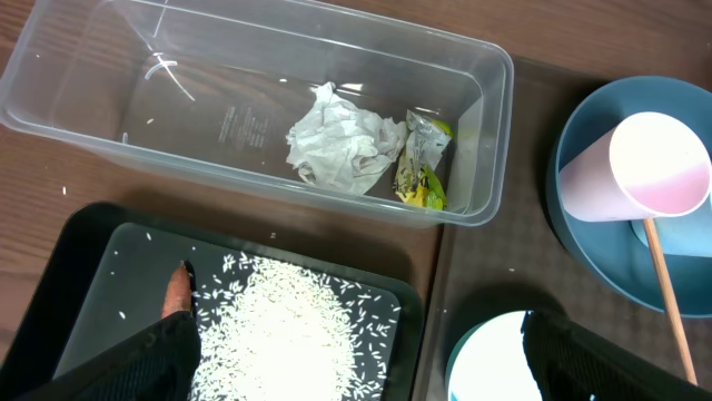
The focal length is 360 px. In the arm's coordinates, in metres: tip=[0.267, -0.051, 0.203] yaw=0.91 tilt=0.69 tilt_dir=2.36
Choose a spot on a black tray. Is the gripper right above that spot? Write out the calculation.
Black tray: pixel (36, 351)
Where the gripper would land: (331, 299)
Gap right in the picture: about -0.210 m
Gap up in the picture: about -0.036 m
Picture right, in the arm's axes = (cos(yaw), sin(yaw)) = (cos(0.91), sin(0.91)) = (0.614, 0.790)
Picture up, in the arm's axes = (-sin(yaw), cos(yaw)) = (-0.790, 0.614)
Move = gap right * picture right + gap up * picture up = -0.210 * (0.614, 0.790) + (-0.036) * (-0.790, 0.614) = (-0.101, -0.188) m
New position = tip + move = (0.267, -0.051) + (-0.101, -0.188) = (0.166, -0.239) m
Distance to move = sqrt((-0.101)^2 + (-0.188)^2) = 0.213 m
Lined up (within 0.02 m)? 0.213 >= 0.02, so no
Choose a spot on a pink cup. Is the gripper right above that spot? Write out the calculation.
Pink cup: pixel (639, 177)
Where the gripper would land: (331, 299)
Gap right in the picture: about 0.233 m
Gap up in the picture: about 0.093 m
Picture right, in the arm's axes = (cos(yaw), sin(yaw)) = (cos(0.91), sin(0.91)) = (0.614, 0.790)
Picture up, in the arm's axes = (-sin(yaw), cos(yaw)) = (-0.790, 0.614)
Move = gap right * picture right + gap up * picture up = 0.233 * (0.614, 0.790) + 0.093 * (-0.790, 0.614) = (0.070, 0.241) m
New position = tip + move = (0.267, -0.051) + (0.070, 0.241) = (0.337, 0.190) m
Distance to move = sqrt(0.070^2 + 0.241^2) = 0.251 m
Lined up (within 0.02 m)? 0.251 >= 0.02, so no
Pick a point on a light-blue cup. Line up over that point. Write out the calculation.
Light-blue cup: pixel (683, 232)
Where the gripper would land: (331, 299)
Gap right in the picture: about 0.272 m
Gap up in the picture: about 0.053 m
Picture right, in the arm's axes = (cos(yaw), sin(yaw)) = (cos(0.91), sin(0.91)) = (0.614, 0.790)
Picture up, in the arm's axes = (-sin(yaw), cos(yaw)) = (-0.790, 0.614)
Move = gap right * picture right + gap up * picture up = 0.272 * (0.614, 0.790) + 0.053 * (-0.790, 0.614) = (0.125, 0.247) m
New position = tip + move = (0.267, -0.051) + (0.125, 0.247) = (0.392, 0.196) m
Distance to move = sqrt(0.125^2 + 0.247^2) = 0.277 m
Lined up before moving (within 0.02 m)? 0.277 >= 0.02, so no
